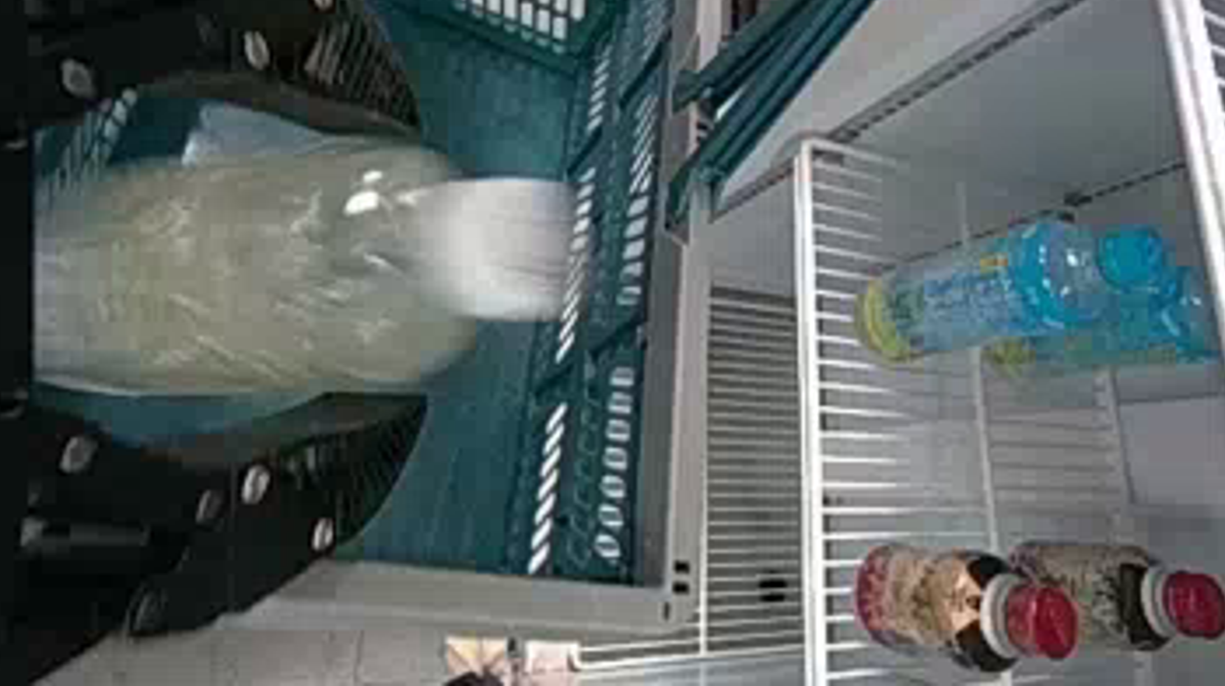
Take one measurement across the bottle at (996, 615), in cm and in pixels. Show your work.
Physical span ~ 13.1 cm
Edges: (855, 582), (1076, 635)
Span in pixels = sqrt((1076 - 855)**2 + (635 - 582)**2) = 227 px
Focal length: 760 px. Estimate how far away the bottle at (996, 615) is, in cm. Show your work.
Distance from the camera = focal length * physical span / span in pixels = 760 * 13.1 / 227 = 43.9 cm
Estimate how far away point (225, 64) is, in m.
0.123
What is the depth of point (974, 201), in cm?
67.5
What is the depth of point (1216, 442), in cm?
59.4
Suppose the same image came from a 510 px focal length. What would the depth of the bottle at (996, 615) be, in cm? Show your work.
Distance from the camera = focal length * physical span / span in pixels = 510 * 13.1 / 227 = 29.4 cm
